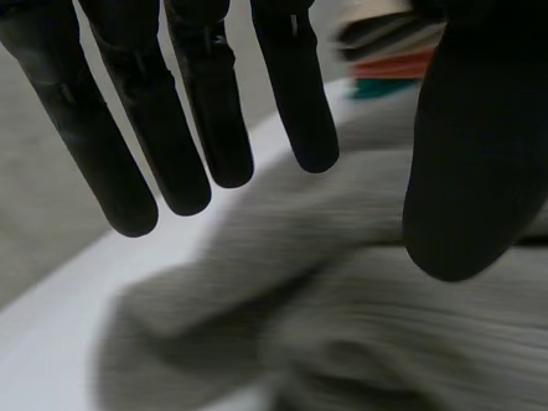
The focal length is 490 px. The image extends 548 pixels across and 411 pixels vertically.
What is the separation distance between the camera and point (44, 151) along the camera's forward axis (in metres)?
0.694

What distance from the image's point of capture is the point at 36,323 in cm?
53.1

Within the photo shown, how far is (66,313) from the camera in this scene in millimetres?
512

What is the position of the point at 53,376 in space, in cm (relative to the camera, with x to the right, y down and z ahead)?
(-18.2, 14.2, 39.2)

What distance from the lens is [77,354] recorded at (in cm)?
40.8

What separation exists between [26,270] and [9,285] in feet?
0.097

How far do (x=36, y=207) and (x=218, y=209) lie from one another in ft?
0.966

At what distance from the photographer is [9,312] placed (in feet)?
2.031

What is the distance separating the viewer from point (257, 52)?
92.3cm

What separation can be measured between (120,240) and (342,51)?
37.7cm

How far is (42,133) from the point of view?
0.693 metres

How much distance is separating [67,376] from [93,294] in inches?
6.01

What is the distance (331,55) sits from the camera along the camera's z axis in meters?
1.037

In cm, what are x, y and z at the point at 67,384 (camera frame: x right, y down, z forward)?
(-16.1, 14.0, 37.0)

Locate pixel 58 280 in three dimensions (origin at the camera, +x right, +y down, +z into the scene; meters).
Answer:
(-0.286, 0.100, 0.641)

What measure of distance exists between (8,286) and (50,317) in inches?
7.13

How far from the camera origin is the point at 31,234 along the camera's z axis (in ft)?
2.234

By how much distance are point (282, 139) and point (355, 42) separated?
0.673 ft
